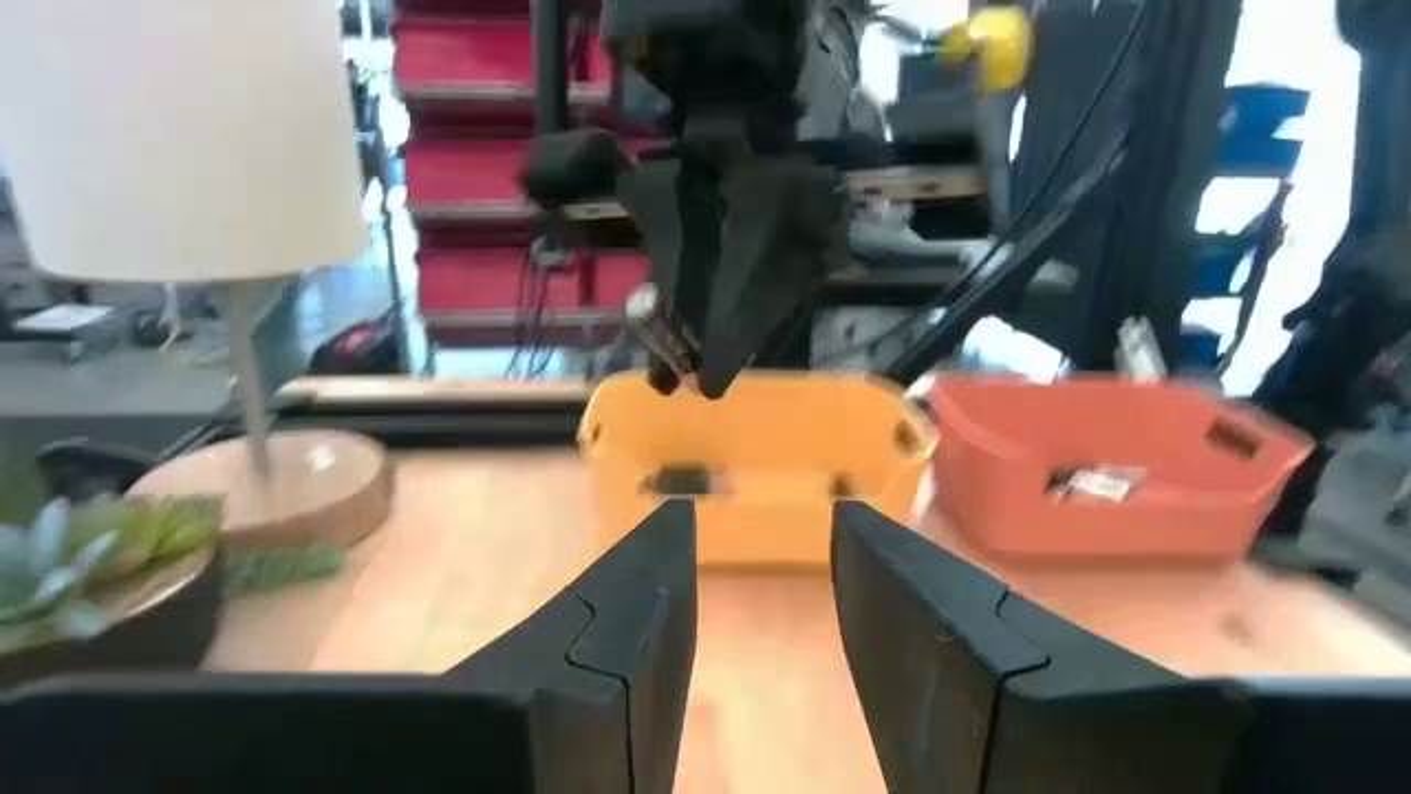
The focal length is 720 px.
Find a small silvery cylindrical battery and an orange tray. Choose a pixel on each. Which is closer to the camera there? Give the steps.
Small silvery cylindrical battery: pixel (658, 331), depth ~ 24.2 cm
Orange tray: pixel (810, 440), depth ~ 52.0 cm
Depths: 24.2 < 52.0
Answer: small silvery cylindrical battery
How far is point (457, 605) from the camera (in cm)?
38.3
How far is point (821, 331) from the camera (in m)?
1.065
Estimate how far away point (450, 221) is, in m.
2.238
